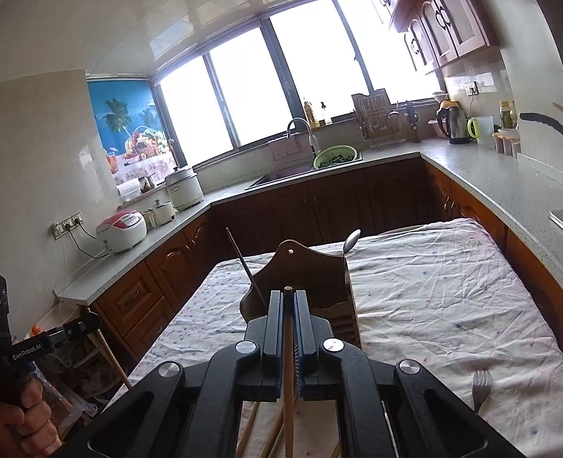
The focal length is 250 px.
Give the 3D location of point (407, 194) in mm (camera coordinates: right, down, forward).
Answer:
(738, -207, 1325)

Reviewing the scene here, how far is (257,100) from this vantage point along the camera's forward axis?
82.67 inches

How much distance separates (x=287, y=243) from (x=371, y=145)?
160.0cm

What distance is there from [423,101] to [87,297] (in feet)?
8.188

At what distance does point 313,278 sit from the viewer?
34.6cm

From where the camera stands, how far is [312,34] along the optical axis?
1.692 m

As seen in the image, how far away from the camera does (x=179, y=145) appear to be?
2454mm

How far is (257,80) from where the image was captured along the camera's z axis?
2.014 m

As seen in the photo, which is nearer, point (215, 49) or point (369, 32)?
point (369, 32)

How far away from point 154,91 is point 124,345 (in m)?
2.514

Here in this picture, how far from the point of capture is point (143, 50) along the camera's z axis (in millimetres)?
1539

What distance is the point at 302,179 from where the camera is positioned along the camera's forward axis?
1494mm

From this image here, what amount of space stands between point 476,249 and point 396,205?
100.7 cm

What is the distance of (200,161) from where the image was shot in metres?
2.506

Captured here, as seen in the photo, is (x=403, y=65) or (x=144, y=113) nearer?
(x=403, y=65)

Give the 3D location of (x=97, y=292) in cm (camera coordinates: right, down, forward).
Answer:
(-81.9, 27.5, 86.0)

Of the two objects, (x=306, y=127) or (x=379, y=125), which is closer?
(x=379, y=125)
